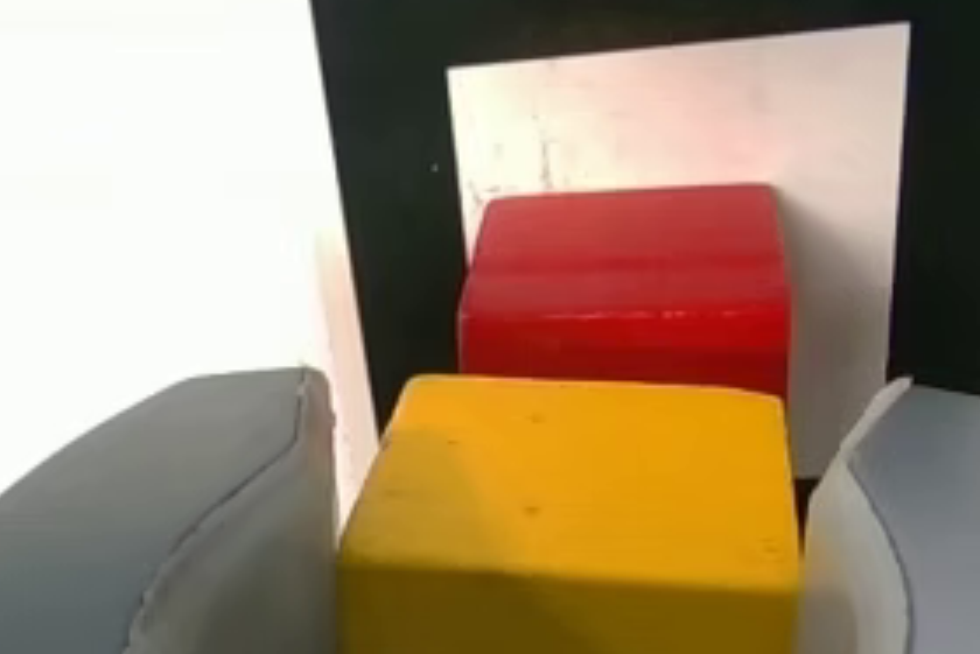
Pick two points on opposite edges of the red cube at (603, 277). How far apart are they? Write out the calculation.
Physical span ≈ 4.0 cm
Endpoints: (470, 267), (791, 293)
Span in pixels = √((791 - 470)² + (293 - 267)²) = 322 px
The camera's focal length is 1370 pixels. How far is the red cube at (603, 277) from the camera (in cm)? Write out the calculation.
Depth = focal length · physical span / span in pixels = 1370 · 4.0 / 322 = 17.0 cm
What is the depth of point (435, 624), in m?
0.114
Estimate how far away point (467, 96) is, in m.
0.193
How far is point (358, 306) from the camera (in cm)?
21.5
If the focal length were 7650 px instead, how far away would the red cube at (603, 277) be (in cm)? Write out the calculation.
Depth = focal length · physical span / span in pixels = 7650 · 4.0 / 322 = 95.0 cm
